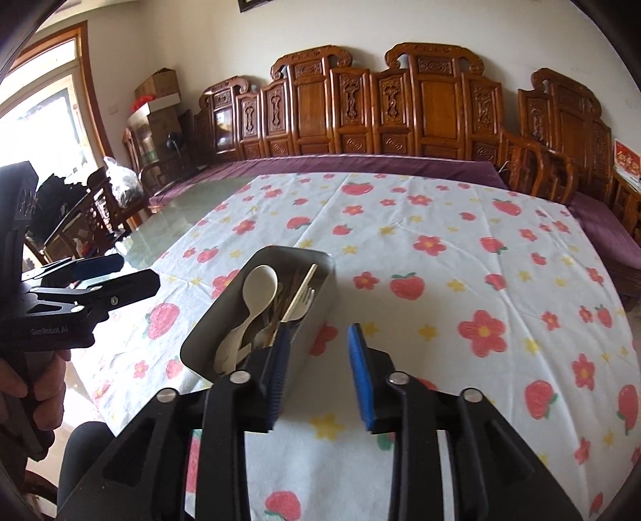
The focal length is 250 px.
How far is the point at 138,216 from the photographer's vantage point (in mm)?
1500

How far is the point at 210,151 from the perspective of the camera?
5.359ft

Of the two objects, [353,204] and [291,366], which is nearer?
[291,366]

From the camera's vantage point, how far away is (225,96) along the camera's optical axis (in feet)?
4.437

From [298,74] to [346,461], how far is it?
5.341 feet

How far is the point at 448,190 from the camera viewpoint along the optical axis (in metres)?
0.535

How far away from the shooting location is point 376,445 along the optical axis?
7.28 inches

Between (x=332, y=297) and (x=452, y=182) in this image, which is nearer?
(x=332, y=297)

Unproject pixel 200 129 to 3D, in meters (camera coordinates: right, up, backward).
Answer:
(-0.946, 1.124, -1.571)

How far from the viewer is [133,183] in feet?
4.593

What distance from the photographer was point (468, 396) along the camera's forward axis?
67mm

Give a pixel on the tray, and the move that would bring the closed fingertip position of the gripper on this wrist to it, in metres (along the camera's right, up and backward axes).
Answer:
(208, 321), offset (-0.136, -0.025, -0.148)

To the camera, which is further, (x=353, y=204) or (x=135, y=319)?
(x=353, y=204)

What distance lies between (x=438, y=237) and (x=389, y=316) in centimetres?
19.8

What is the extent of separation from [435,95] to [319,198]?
0.963 meters

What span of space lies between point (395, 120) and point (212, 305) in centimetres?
124.2

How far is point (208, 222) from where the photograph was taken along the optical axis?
594 mm

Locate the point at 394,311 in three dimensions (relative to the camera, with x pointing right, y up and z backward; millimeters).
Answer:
(95, -52, -302)
